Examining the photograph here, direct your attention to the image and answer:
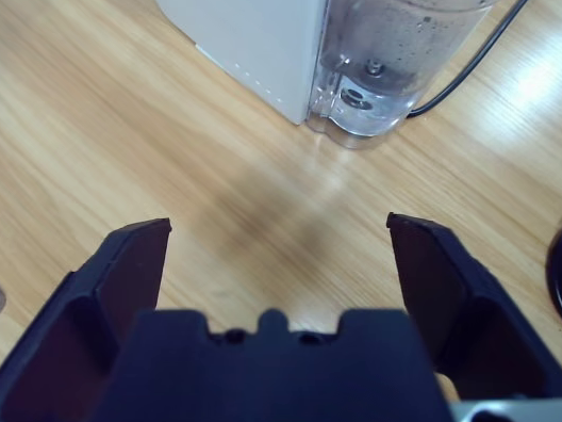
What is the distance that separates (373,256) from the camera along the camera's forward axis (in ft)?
0.849

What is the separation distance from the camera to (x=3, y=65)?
29.4 cm

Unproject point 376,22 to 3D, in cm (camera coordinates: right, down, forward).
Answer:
(4.6, -9.1, 16.2)

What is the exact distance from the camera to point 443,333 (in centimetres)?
8.2

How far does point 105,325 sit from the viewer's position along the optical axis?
0.073 metres

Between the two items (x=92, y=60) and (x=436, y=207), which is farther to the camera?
(x=92, y=60)

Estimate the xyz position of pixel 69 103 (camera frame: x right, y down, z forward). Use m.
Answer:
(-0.190, -0.096, 0.286)

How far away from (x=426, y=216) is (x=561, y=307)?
0.124 meters

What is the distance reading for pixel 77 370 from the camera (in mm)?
67

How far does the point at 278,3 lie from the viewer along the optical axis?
0.182 metres

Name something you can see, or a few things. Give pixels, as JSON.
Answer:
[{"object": "black cable", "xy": [476, 61]}]

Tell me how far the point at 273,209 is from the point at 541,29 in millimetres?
311

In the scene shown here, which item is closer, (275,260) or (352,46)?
(352,46)

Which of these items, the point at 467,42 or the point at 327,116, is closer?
the point at 327,116

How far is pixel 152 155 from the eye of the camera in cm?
27.5

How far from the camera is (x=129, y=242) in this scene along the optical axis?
9.0 centimetres

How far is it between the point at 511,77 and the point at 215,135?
27.3 centimetres

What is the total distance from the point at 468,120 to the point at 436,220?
9.6 centimetres
